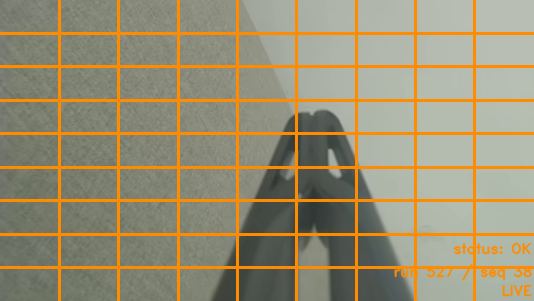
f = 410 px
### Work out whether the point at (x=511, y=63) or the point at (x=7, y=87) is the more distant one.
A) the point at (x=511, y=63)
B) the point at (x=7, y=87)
A)

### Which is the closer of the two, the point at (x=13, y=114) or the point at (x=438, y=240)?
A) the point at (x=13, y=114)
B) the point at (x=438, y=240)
A)

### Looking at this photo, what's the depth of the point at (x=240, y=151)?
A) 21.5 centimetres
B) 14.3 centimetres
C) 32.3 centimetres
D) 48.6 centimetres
C)

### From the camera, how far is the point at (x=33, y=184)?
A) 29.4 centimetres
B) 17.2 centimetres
B)

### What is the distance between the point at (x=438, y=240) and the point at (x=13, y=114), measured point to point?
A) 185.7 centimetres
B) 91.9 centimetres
B)

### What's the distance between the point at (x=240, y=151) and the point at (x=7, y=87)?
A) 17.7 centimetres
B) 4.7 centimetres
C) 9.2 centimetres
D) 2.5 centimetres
A)

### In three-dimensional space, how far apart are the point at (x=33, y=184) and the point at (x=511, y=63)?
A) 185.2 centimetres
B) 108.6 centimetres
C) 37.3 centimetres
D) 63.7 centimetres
D)

